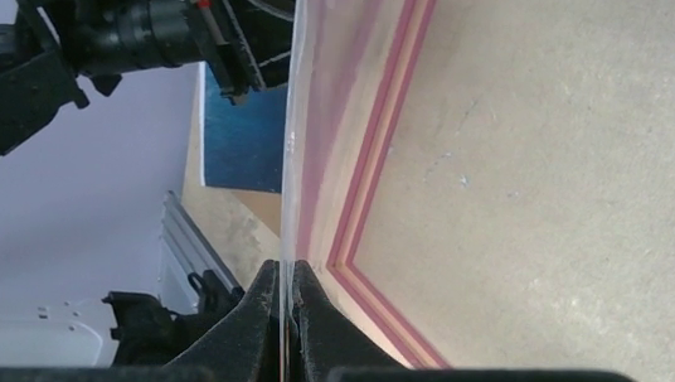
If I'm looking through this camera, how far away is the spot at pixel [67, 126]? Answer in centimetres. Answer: 70.1 cm from the camera.
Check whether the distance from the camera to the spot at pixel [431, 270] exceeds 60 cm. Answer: no
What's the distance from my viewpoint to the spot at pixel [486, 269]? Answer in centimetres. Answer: Depth: 32.7 cm.
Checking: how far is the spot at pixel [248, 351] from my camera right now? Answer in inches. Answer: The depth is 3.2 in.
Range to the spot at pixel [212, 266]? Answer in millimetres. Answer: Approximately 668 mm.
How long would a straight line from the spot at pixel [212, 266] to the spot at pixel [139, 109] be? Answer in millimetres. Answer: It comes to 251 mm.
